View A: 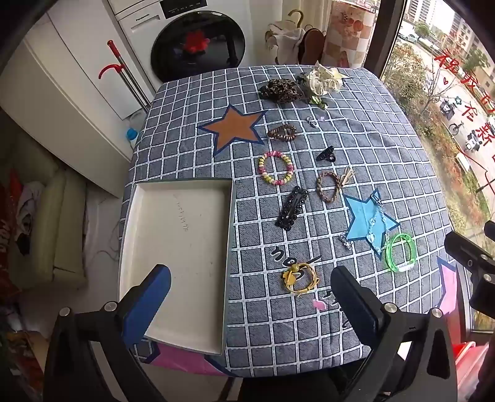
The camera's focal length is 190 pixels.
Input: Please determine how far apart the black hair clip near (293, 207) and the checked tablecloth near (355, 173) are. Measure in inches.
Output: It comes to 6.1 inches.
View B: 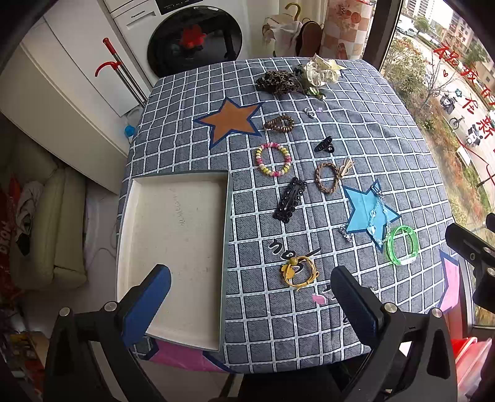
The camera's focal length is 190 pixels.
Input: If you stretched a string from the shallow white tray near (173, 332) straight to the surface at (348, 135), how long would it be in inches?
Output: About 20.3 inches, straight-line.
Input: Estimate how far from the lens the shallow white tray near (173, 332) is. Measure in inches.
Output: 10.5 inches from the camera.
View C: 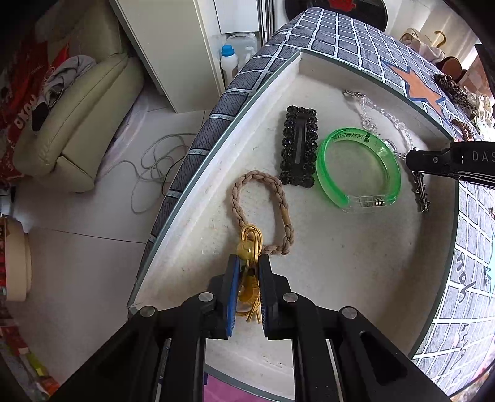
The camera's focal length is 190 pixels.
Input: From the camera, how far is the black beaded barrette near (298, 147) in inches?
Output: 5.6 inches, roughly.
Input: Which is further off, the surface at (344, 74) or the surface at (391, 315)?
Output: The surface at (344, 74).
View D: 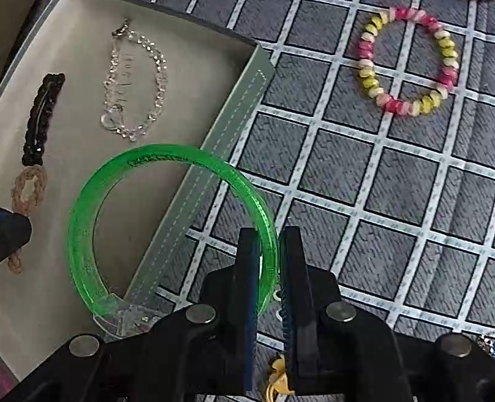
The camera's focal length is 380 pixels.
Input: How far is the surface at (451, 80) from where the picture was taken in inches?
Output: About 7.4 inches.
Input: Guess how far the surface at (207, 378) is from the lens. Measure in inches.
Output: Approximately 2.7 inches.
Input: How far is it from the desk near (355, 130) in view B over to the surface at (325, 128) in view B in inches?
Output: My estimate is 2.8 inches.
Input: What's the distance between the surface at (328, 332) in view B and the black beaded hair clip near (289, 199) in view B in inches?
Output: It's about 9.3 inches.
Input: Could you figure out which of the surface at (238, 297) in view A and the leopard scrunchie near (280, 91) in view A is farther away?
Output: Looks like the leopard scrunchie near (280, 91) in view A.
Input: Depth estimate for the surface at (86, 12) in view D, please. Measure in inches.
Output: About 11.1 inches from the camera.
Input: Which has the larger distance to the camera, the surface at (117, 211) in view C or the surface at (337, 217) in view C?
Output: The surface at (117, 211) in view C is deeper.
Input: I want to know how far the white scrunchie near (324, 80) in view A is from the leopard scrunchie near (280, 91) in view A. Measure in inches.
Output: Straight line: 4.4 inches.
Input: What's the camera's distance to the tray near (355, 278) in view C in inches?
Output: About 4.8 inches.
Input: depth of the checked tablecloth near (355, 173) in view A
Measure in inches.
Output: Its depth is about 13.1 inches.
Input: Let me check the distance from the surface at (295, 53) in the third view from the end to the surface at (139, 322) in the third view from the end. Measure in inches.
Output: Approximately 41.0 inches.
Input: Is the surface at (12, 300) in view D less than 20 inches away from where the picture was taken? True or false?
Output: true
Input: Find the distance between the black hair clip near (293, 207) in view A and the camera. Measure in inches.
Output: Approximately 12.6 inches.
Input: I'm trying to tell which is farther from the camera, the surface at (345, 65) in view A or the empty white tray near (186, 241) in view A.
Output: The surface at (345, 65) in view A is the farther one.
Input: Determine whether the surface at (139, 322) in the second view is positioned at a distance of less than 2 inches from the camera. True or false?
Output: false
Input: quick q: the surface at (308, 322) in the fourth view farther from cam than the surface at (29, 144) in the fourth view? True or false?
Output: false
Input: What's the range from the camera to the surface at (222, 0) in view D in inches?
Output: The camera is 9.6 inches from the surface at (222, 0) in view D.
